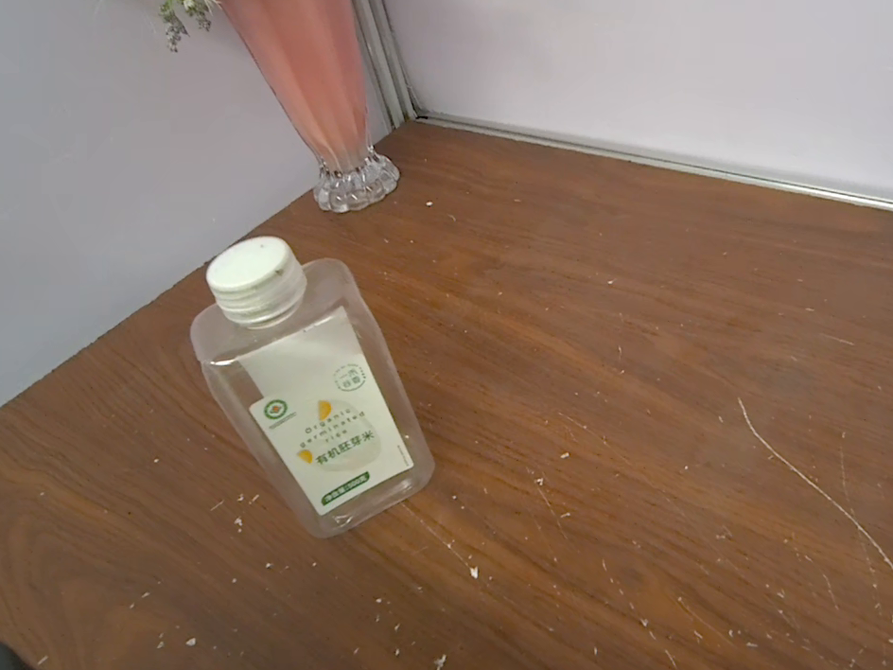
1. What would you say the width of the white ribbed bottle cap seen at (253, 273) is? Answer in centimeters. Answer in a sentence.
The white ribbed bottle cap seen at (253, 273) is roughly 4.1 centimeters across.
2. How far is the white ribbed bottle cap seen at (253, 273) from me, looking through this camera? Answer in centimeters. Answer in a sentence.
The white ribbed bottle cap seen at (253, 273) lies at roughly 29.8 centimeters from the camera.
